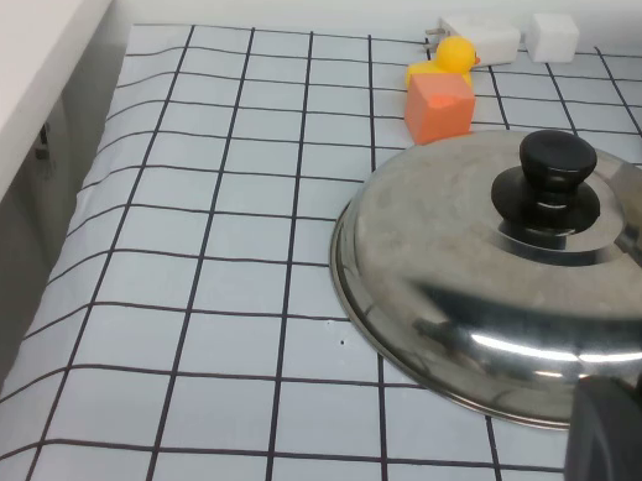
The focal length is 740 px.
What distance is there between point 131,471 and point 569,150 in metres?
0.247

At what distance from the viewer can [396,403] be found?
343 mm

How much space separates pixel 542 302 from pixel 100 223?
253 mm

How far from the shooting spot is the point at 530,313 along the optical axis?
13.04 inches

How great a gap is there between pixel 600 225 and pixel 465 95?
0.540 feet

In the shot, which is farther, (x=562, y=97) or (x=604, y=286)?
(x=562, y=97)

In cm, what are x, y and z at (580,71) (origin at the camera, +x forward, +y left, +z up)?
(60.7, -21.1, 13.8)

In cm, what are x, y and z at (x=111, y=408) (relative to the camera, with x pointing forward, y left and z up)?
(33.5, 9.3, -7.5)

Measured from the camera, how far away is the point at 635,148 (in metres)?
0.520

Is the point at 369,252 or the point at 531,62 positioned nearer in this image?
the point at 369,252

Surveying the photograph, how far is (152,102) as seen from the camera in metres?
0.541

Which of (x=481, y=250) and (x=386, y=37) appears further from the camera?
(x=386, y=37)

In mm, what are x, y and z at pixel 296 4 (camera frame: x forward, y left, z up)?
(645, 21, 203)

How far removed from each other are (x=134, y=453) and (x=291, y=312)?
0.347 feet

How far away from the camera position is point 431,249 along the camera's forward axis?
0.362m

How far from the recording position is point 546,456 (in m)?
0.325

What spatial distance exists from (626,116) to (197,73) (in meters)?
0.324

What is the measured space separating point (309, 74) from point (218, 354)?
11.40 inches

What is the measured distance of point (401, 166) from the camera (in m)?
0.431

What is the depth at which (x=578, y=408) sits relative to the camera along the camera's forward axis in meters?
0.108

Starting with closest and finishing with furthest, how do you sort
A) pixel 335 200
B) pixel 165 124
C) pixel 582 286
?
pixel 582 286 < pixel 335 200 < pixel 165 124

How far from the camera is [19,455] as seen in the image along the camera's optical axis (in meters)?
0.317

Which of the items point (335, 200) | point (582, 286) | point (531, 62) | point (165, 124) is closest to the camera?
point (582, 286)
